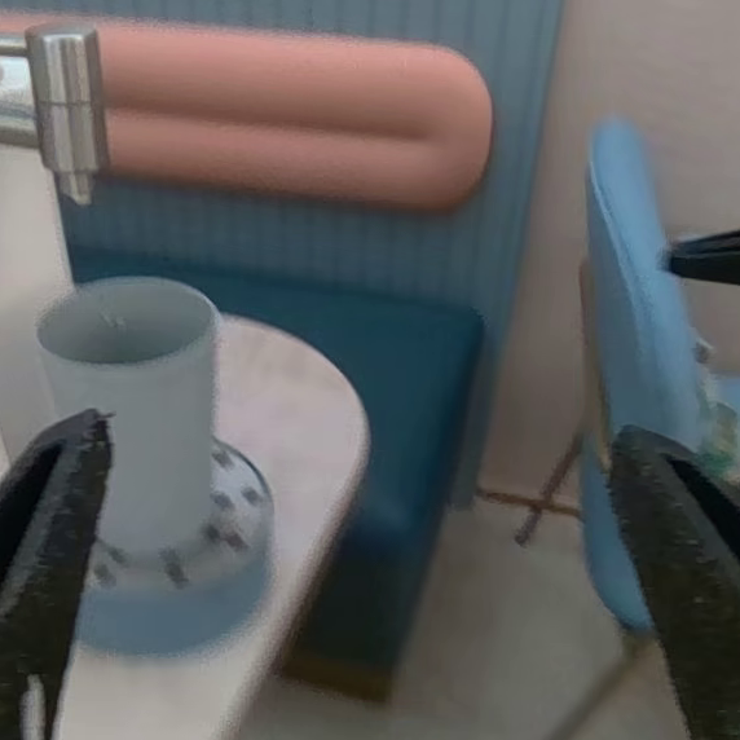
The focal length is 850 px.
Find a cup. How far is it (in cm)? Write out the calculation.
Pixel: (130, 334)
Edge pixels: (128, 278), (128, 551)
Apparent size = 551 - 278 = 273 px
Real size ≈ 13.5 cm
Distance from the camera = focal length * real size / apparent size = 850 * 13.5 / 273 = 42.0 cm
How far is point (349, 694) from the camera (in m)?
1.343
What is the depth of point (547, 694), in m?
1.381
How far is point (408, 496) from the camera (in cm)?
105.6
